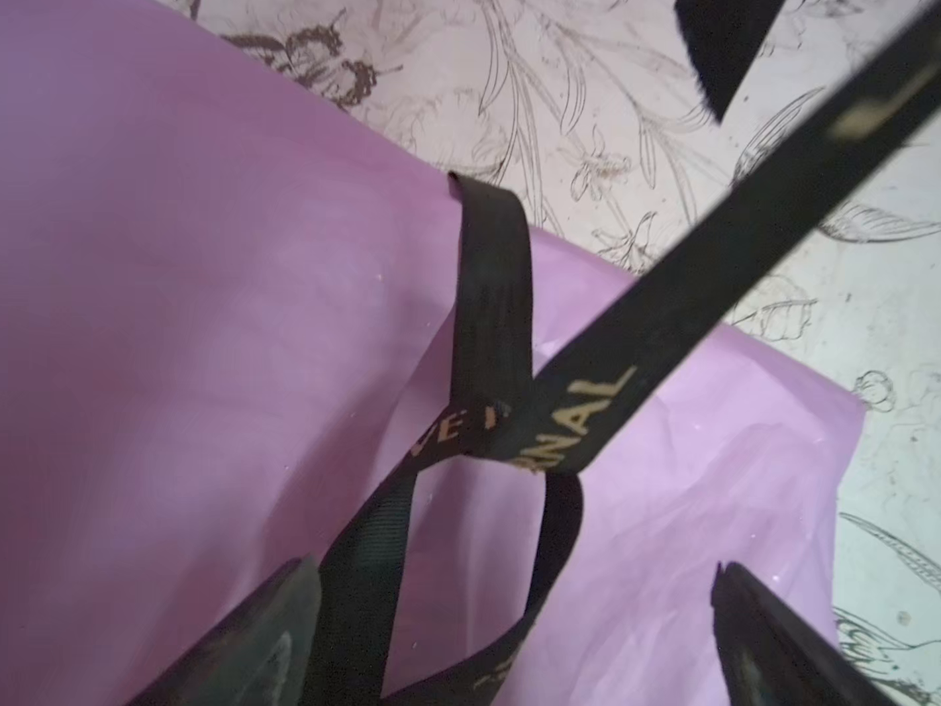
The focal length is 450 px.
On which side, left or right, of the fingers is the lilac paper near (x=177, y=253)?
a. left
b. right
a.
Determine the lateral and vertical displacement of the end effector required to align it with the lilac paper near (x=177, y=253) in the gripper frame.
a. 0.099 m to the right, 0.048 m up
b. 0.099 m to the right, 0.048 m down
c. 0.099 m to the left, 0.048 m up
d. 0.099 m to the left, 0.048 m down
c.
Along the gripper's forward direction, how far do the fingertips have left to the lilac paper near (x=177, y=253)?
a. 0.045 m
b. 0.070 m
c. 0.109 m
b.
